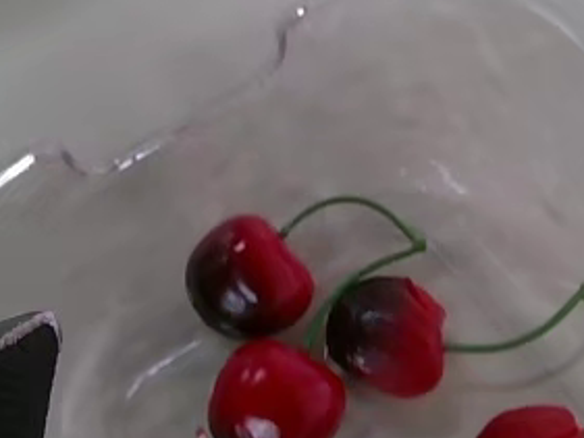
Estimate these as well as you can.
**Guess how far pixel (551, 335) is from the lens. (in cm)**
21.5 cm

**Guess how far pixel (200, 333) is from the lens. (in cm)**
21.8 cm

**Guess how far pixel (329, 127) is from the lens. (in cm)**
24.8 cm

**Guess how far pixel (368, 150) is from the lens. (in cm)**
24.4 cm

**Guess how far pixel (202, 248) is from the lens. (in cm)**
21.3 cm

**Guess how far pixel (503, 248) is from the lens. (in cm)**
22.6 cm

